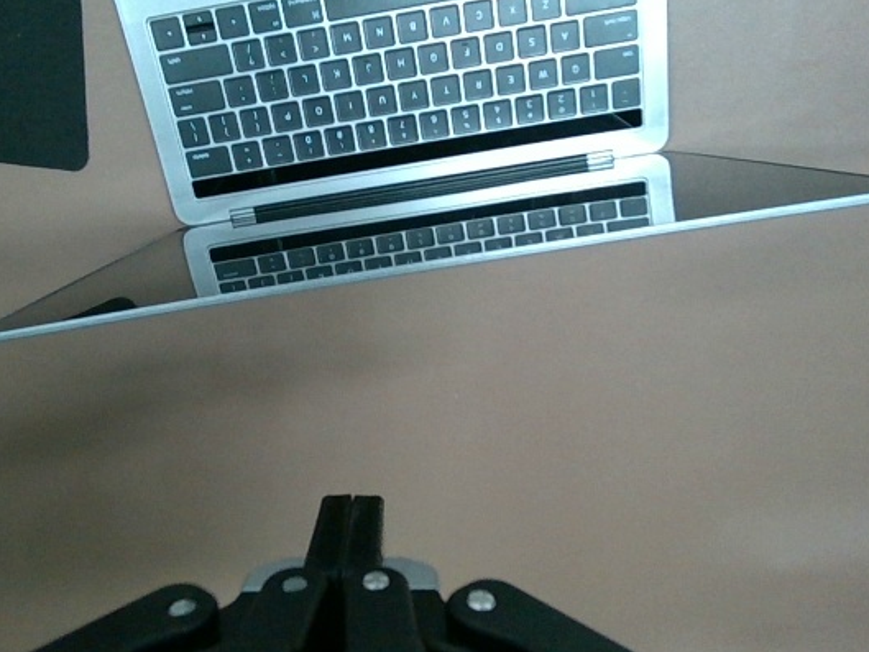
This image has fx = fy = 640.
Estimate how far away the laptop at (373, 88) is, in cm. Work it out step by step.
Actual span ≈ 30.5 cm
Endpoints: (142, 94), (666, 81)
Span in pixels = √((666 − 142)² + (94 − 81)²) = 524 px
Distance from the camera = focal length × actual span ÷ span in pixels = 640 × 30.5 ÷ 524 = 37.3 cm
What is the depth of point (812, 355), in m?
0.433
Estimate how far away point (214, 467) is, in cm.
46.2
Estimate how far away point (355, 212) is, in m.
0.376
